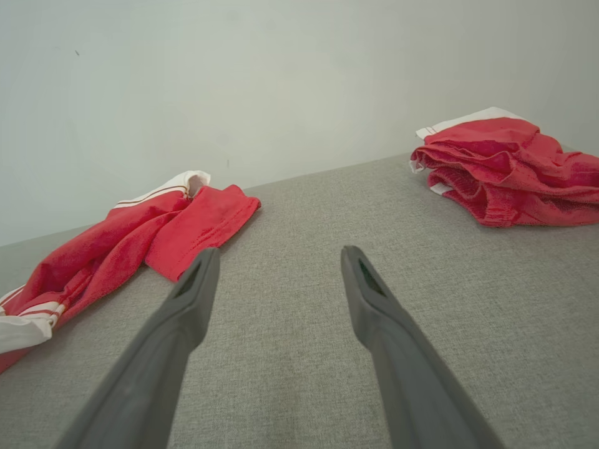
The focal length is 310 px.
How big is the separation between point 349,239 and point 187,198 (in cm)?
18.4

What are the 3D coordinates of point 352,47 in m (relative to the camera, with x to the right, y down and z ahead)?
(0.086, -0.288, 0.519)

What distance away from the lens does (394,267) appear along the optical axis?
236 mm

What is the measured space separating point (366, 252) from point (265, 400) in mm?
140

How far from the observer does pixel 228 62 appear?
52.6 cm

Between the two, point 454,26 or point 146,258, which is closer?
point 146,258

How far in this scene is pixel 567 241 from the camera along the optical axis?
0.750 feet

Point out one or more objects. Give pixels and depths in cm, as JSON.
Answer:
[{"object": "garment", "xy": [96, 255], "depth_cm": 28.3}]

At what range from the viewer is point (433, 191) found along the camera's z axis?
1.057 feet

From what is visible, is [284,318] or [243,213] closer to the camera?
[284,318]

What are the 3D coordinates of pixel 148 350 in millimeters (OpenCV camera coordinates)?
(-34, 28, 65)

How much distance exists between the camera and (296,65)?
53.0cm

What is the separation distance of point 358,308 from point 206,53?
0.56 meters

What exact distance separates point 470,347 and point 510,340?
0.02 m

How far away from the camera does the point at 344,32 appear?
0.51m

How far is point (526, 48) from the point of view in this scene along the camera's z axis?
0.52m

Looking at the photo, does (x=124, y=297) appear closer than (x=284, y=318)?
No

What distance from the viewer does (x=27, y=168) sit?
599 mm
